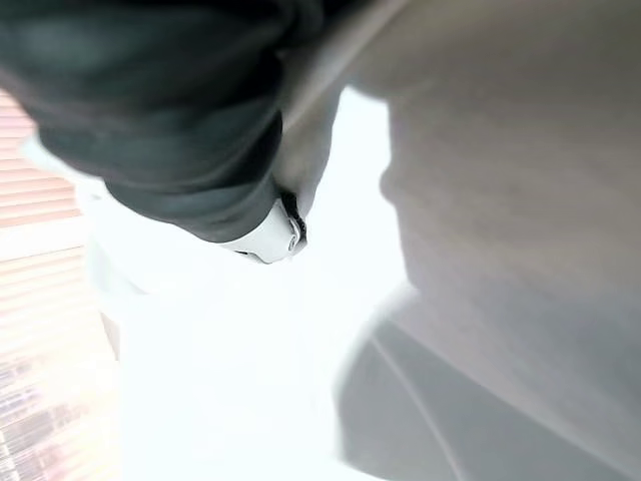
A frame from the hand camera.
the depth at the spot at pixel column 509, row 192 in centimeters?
about 9.9 cm
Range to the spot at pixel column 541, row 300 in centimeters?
about 9.7 cm
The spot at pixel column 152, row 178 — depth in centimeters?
about 7.2 cm
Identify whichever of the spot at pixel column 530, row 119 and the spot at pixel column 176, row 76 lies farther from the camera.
the spot at pixel column 530, row 119
